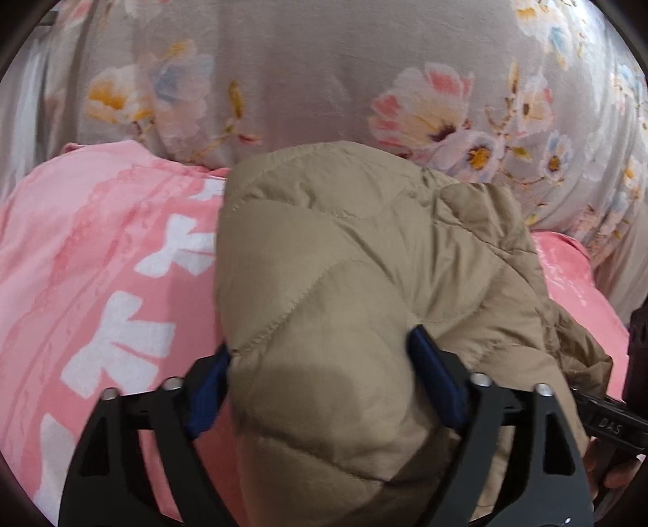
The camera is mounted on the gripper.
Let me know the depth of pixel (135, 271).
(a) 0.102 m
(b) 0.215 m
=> b
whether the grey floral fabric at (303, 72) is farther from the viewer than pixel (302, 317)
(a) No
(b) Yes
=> b
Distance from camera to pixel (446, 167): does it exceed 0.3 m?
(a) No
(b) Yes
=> b
